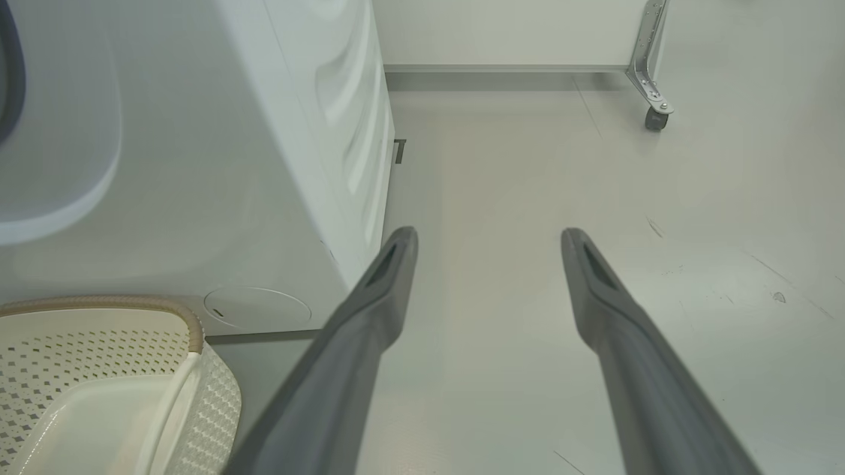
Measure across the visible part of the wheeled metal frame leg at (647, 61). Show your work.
Actual size ≈ 24.6 cm
Edges: (643, 15), (653, 130)
Size in the image = sqrt((653 - 643)^2 + (130 - 15)^2) = 115 px
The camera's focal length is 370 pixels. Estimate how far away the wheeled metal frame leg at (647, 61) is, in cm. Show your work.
Depth = focal length * actual size / size in the image = 370 * 24.6 / 115 = 79.1 cm
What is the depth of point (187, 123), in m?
0.23
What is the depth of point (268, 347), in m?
0.45
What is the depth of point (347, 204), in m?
0.38
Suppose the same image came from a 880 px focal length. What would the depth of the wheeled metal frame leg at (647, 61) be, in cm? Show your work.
Depth = focal length * actual size / size in the image = 880 * 24.6 / 115 = 188.2 cm
